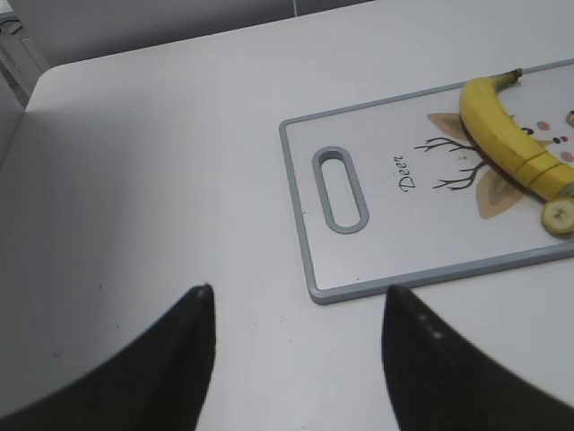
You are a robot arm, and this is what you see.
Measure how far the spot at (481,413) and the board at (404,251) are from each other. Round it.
30cm
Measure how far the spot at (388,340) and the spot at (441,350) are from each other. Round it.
3cm
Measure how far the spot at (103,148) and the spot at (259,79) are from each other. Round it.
20cm
